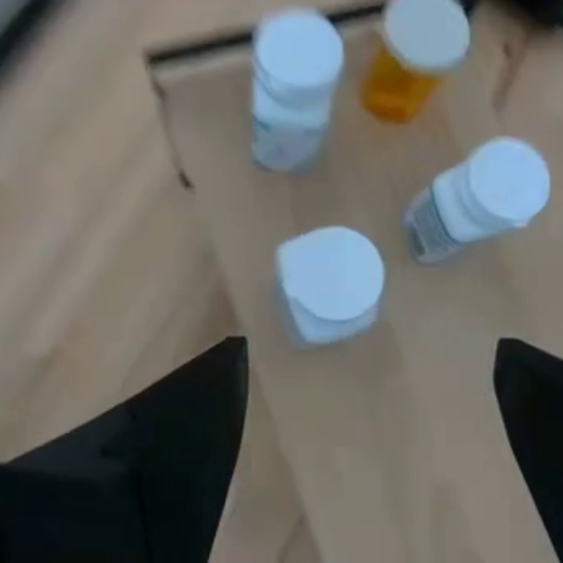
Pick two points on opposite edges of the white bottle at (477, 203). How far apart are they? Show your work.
Real size ≈ 3.6 cm
Endpoints: (461, 164), (490, 236)
Size in the image = √((490 − 461)² + (236 − 164)²) = 78 px
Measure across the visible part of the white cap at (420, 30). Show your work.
Real size ≈ 4.5 cm
Endpoints: (385, 30), (469, 30)
Size in the image = 469 − 385 = 84 px
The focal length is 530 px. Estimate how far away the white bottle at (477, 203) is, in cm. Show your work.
Depth = focal length × real size ÷ size in the image = 530 × 3.6 ÷ 78 = 24.5 cm
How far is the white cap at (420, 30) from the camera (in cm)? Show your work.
Depth = focal length × real size ÷ size in the image = 530 × 4.5 ÷ 84 = 28.4 cm
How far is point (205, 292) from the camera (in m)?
0.430
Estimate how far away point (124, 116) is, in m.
0.449
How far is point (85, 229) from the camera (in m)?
0.425
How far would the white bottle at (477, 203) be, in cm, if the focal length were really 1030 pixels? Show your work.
Depth = focal length × real size ÷ size in the image = 1030 × 3.6 ÷ 78 = 47.5 cm
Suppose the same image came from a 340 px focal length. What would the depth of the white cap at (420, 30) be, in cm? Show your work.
Depth = focal length × real size ÷ size in the image = 340 × 4.5 ÷ 84 = 18.2 cm
